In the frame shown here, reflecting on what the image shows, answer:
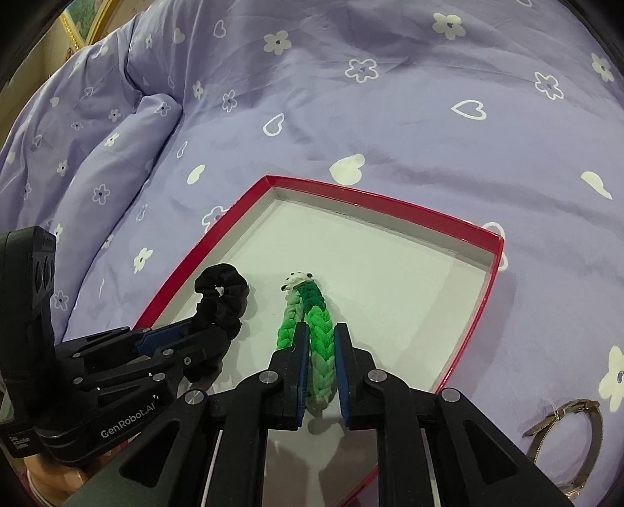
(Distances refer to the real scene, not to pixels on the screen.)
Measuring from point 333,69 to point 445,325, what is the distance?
31.7cm

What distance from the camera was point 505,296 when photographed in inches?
4.11

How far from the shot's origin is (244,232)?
0.229 meters

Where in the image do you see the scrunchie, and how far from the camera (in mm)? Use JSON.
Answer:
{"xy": [225, 299], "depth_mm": 165}

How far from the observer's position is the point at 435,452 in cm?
4.9

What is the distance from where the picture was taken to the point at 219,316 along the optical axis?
0.157 m

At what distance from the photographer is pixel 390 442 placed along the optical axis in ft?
0.152

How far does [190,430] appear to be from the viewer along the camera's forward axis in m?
0.048

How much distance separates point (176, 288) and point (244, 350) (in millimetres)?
97

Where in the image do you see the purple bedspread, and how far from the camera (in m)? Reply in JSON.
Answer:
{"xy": [391, 94], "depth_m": 0.220}

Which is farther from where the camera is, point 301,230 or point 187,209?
point 187,209

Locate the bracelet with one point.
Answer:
(312,332)

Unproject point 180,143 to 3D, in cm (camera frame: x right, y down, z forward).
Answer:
(-27.9, -23.7, 42.8)

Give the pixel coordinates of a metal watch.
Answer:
(568, 430)

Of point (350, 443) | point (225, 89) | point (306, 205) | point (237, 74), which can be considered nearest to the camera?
point (350, 443)

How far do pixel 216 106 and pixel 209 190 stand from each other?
0.714ft

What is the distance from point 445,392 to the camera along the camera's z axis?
63mm

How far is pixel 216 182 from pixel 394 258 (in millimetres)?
246

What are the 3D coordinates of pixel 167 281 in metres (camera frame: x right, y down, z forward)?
(-0.131, 0.024, 0.191)

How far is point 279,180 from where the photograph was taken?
0.725 feet

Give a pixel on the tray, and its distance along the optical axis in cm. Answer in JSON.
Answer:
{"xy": [496, 248], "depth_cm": 10.3}

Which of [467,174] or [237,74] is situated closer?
[467,174]
